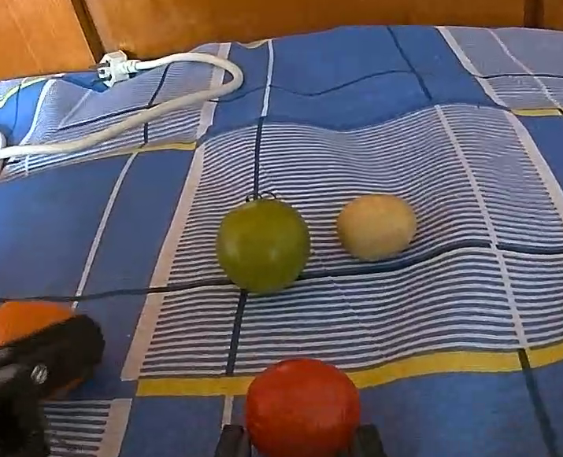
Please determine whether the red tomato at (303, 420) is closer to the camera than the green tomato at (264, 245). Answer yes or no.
yes
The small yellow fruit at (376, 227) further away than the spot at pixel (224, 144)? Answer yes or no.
no
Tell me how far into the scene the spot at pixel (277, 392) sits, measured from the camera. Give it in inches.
4.4 in or so.
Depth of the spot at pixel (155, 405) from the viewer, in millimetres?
I'd estimate 144 mm.
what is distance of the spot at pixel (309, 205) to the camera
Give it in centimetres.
The depth is 20.5 cm.
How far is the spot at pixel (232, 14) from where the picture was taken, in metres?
Around 0.388 m.
